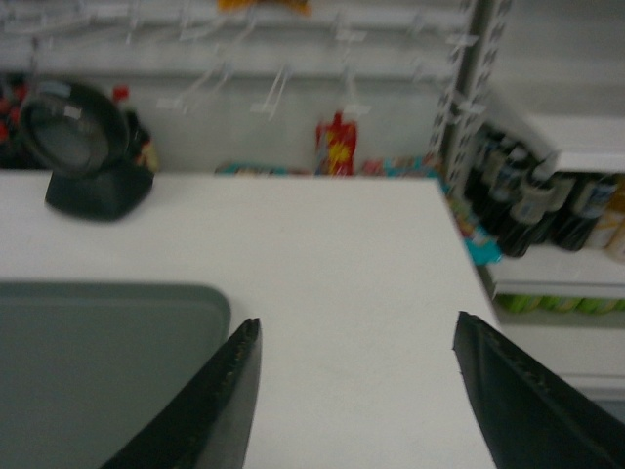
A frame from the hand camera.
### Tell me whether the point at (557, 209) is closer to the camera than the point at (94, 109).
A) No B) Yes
A

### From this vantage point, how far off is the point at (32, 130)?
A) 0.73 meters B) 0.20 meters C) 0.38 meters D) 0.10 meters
C

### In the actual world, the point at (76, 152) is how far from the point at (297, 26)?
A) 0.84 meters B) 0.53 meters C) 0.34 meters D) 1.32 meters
B

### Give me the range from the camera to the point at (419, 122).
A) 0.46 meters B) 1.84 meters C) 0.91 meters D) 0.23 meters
C

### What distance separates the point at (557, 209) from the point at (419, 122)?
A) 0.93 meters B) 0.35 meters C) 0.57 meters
B

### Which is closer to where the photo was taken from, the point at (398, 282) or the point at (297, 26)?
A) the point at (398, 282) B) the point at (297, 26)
A

